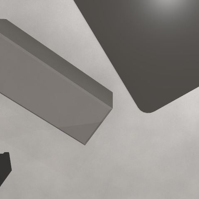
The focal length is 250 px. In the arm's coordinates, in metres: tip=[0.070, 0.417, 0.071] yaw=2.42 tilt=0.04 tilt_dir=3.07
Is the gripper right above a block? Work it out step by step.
Block: at (34, 77)
Spot straight below the gripper: (117, 95)
Error right in the picture ≈ -0.055 m
Error up in the picture ≈ 0.026 m
Picture right, in the arm's axes = (cos(yaw), sin(yaw)) = (cos(2.42), sin(2.42)) = (-0.751, 0.661)
Picture up, in the arm's axes = (-sin(yaw), cos(yaw)) = (-0.661, -0.751)
Move = error right × picture right + error up × picture up = -0.055 × (-0.751, 0.661) + 0.026 × (-0.661, -0.751) = (0.024, -0.056) m
Target = tip + move = (0.070, 0.417) + (0.024, -0.056) = (0.094, 0.361) m
Length of the move = √(0.024² + (-0.056)²) = 0.061 m
Lined up (within 0.02 m)? 0.061 ≥ 0.02, so no
